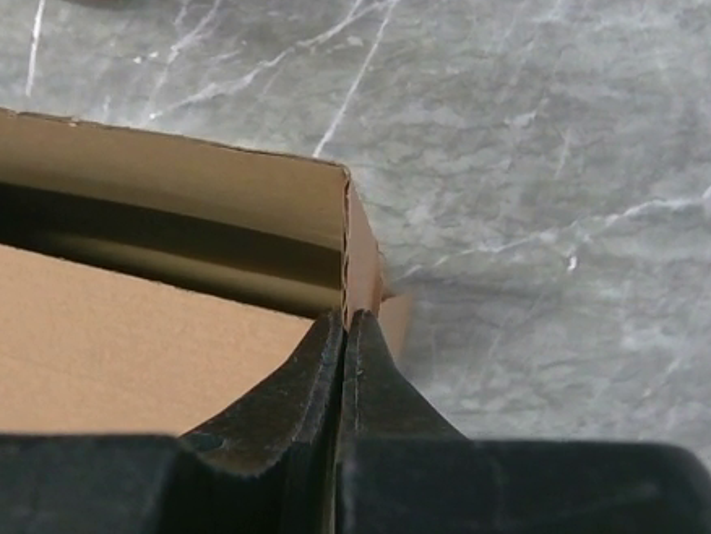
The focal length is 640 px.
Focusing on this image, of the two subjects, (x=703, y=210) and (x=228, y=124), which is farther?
(x=228, y=124)

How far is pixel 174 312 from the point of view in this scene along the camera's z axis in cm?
17.7

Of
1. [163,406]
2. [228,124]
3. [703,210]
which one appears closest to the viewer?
[163,406]

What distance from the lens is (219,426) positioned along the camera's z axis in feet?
0.273

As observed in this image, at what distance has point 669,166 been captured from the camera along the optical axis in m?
0.340

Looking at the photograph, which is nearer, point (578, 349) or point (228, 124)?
point (578, 349)

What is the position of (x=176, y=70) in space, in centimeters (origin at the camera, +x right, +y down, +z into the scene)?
(-10.7, -11.7, 37.9)

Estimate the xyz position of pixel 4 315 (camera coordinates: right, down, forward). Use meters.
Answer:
(-0.103, 0.014, 0.189)

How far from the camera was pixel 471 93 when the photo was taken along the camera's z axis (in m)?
0.354

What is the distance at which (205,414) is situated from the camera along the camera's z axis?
178mm

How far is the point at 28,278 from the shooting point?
18.6cm

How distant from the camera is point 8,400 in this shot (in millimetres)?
191

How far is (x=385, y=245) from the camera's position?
36.2 cm

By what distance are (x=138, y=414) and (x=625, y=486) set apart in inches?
6.71

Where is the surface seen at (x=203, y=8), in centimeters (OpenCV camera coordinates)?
(-9.1, -15.4, 37.7)

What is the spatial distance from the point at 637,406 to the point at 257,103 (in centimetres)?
27.3

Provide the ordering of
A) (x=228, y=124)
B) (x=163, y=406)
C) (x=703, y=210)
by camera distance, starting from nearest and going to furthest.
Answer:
(x=163, y=406)
(x=703, y=210)
(x=228, y=124)

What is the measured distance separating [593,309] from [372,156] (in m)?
0.149

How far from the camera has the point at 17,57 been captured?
395 mm

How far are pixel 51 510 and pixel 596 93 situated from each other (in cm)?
36.2

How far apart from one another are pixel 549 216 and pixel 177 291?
235 millimetres

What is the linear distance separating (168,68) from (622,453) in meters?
0.391

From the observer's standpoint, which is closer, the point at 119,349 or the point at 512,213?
the point at 119,349
